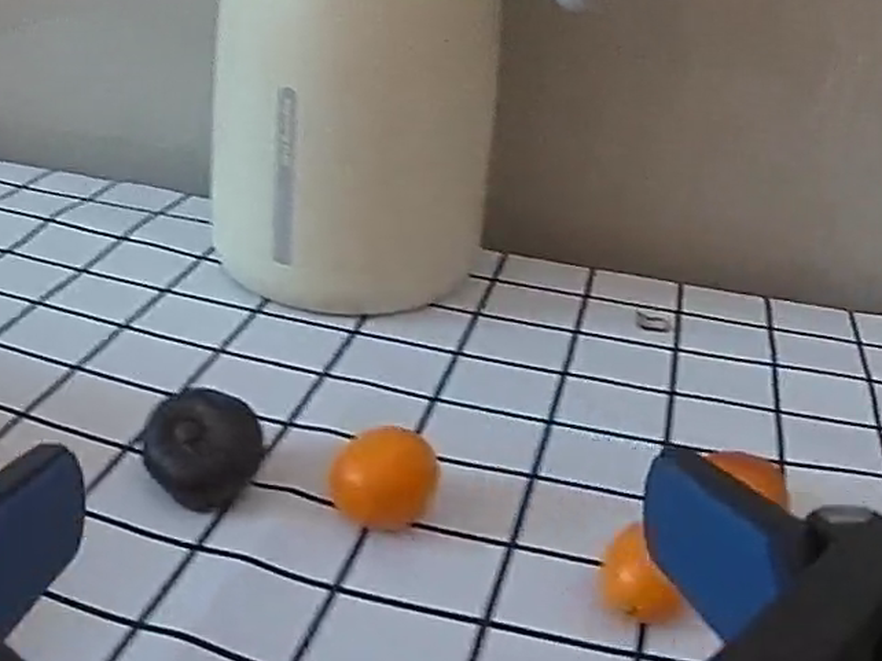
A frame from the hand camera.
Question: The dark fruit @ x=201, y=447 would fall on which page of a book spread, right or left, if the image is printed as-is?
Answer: left

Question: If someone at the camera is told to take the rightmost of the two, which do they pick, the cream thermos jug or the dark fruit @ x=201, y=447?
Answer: the cream thermos jug

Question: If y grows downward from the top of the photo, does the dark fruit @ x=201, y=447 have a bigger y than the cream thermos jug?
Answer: yes

